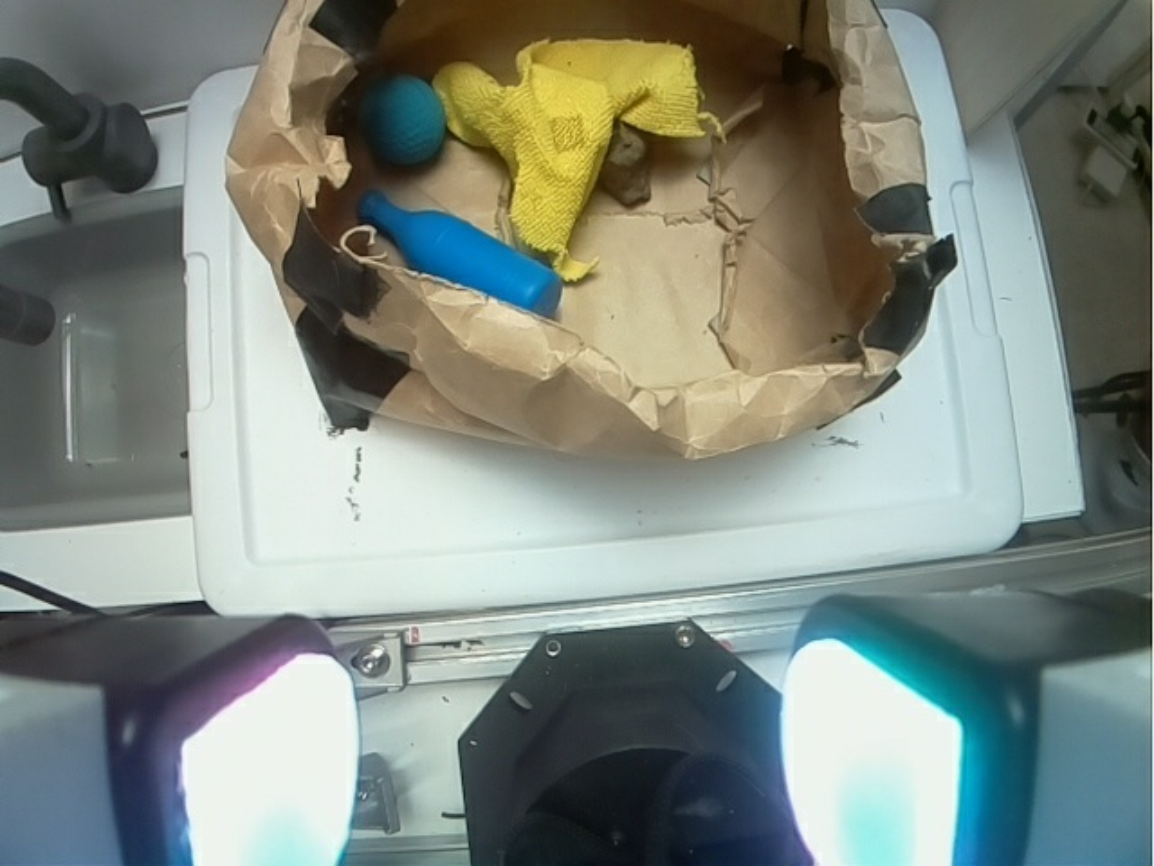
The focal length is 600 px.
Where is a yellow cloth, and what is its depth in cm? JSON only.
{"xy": [568, 116], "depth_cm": 26.0}
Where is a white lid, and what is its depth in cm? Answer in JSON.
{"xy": [595, 507], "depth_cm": 28.7}
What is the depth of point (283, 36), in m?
0.205
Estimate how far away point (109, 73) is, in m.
0.302
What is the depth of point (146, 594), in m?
0.309
